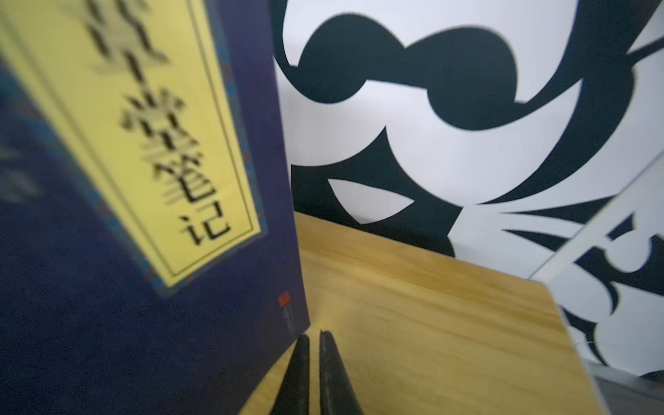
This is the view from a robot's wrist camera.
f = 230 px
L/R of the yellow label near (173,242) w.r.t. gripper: left
